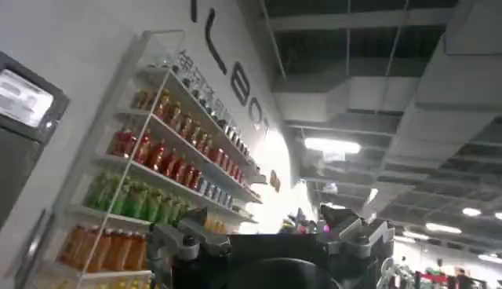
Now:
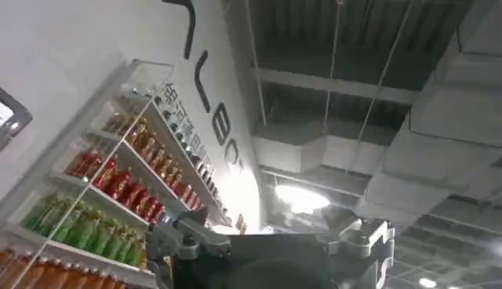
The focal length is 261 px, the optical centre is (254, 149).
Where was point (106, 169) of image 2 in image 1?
[142, 144]
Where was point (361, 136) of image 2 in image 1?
[389, 71]
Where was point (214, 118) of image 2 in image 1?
[232, 79]
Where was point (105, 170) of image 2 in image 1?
[141, 145]
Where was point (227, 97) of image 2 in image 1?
[241, 56]
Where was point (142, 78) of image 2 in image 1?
[156, 49]
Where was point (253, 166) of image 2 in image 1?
[278, 123]
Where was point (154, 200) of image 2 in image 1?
[190, 168]
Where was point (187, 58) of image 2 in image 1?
[195, 20]
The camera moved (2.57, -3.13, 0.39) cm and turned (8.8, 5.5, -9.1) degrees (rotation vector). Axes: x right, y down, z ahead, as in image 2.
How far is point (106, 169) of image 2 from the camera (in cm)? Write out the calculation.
In image 1: (142, 144)
Lens distortion: small
Corrected for the turn = (142, 144) rotated by (-8.8, -5.5, 9.1) degrees = (110, 164)
Disparity in y = 164 - 169 = -5 px, too small to triangulate
Estimated depth ≈ 171.7 cm
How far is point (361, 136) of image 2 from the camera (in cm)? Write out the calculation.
In image 1: (389, 71)
Lens distortion: small
Corrected for the turn = (389, 71) rotated by (-8.8, -5.5, 9.1) degrees = (362, 134)
Disparity in y = 134 - 136 = -2 px, too small to triangulate
Estimated depth ≈ 461.6 cm
